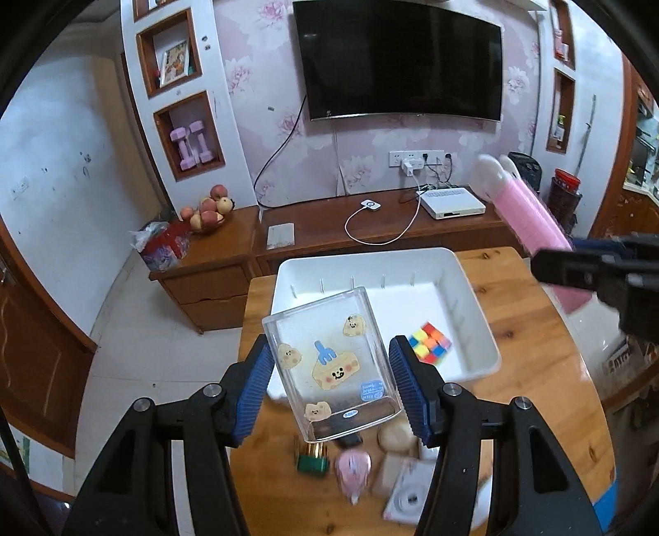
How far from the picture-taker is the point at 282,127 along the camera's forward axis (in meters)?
1.025

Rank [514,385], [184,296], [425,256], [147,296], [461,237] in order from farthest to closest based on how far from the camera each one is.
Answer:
[147,296], [461,237], [184,296], [425,256], [514,385]

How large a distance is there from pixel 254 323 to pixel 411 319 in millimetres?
285

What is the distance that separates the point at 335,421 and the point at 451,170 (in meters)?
1.507

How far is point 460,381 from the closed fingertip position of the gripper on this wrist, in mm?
225

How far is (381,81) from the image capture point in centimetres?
86.1

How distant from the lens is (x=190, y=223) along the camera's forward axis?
0.967 metres

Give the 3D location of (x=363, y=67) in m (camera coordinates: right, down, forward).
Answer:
(0.140, -0.889, 0.810)

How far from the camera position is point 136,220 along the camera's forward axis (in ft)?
6.087

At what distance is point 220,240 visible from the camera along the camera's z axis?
980 millimetres

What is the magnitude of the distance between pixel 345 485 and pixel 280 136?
49.44 inches

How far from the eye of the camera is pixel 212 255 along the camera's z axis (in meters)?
0.909

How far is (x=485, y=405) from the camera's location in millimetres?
65

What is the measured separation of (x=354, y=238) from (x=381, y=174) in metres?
0.465

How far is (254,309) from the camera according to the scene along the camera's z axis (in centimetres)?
47.3

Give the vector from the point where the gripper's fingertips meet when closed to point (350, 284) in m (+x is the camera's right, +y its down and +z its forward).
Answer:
(0.038, -0.017, 0.341)

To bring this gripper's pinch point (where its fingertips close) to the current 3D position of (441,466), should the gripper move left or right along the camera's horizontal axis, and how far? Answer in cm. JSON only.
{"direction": "right", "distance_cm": 2.9}

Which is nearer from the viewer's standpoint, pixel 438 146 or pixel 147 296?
pixel 438 146

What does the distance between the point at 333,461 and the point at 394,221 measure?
1.018 metres

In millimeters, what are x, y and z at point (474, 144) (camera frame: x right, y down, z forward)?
(829, -752, 1144)

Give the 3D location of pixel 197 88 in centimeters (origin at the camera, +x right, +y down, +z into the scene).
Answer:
(-55.5, -77.9, 72.8)

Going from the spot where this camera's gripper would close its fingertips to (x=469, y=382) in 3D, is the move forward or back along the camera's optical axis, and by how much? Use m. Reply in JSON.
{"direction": "forward", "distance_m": 0.141}

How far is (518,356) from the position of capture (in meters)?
0.333

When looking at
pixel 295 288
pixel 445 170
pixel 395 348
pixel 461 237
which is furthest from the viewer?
pixel 445 170

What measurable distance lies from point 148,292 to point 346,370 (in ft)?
6.307

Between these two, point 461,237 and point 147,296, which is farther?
point 147,296

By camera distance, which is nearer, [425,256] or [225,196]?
[425,256]
